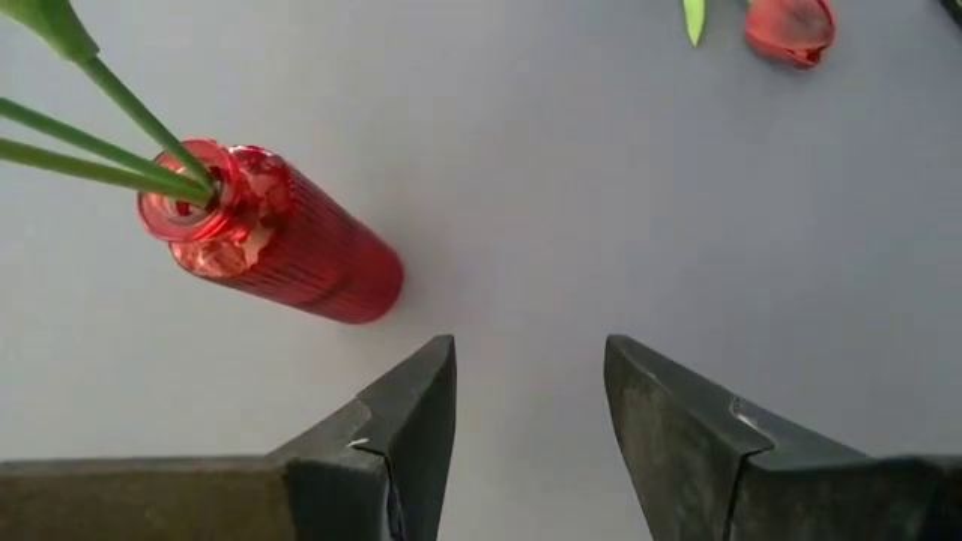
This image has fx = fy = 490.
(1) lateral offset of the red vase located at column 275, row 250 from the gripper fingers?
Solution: 8 cm to the left.
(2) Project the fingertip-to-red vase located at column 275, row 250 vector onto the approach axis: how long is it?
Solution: Approximately 7 cm.
